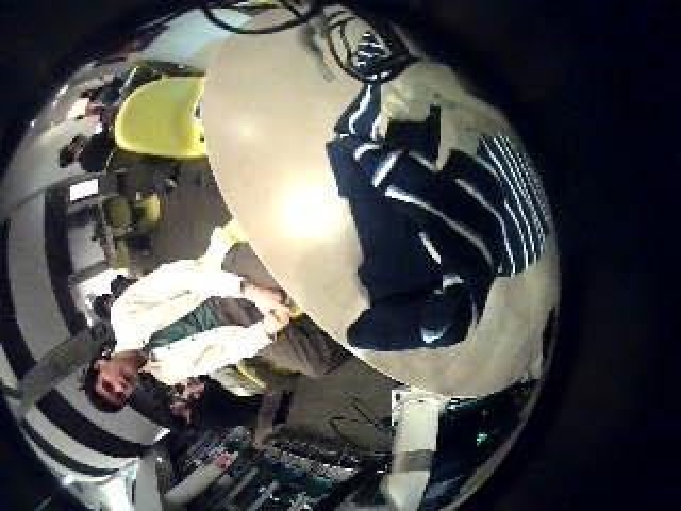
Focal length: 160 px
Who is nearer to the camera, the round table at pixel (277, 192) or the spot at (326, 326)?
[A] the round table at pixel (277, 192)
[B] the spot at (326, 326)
[A]
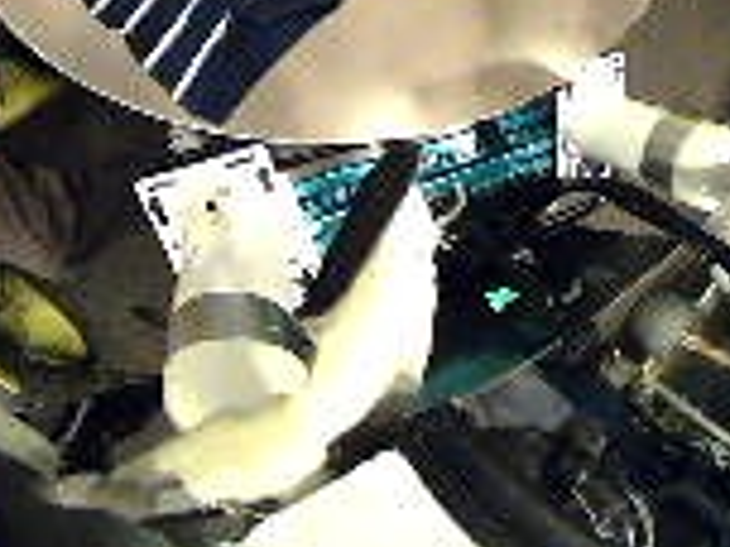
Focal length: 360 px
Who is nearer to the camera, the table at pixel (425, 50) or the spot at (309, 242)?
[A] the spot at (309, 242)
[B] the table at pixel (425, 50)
[B]
